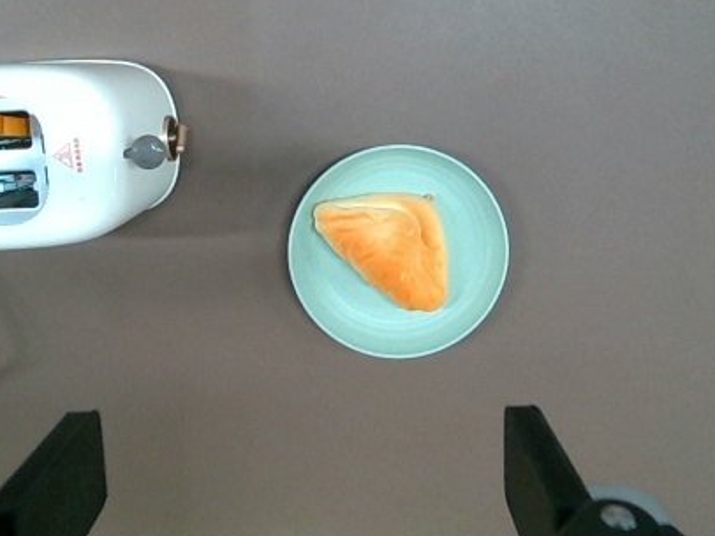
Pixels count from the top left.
From the fingertips, how would one move along the gripper's axes to arrive at the toaster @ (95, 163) (inches)?
Estimate: 6.6 inches to the left, 0.7 inches up and 12.4 inches forward.

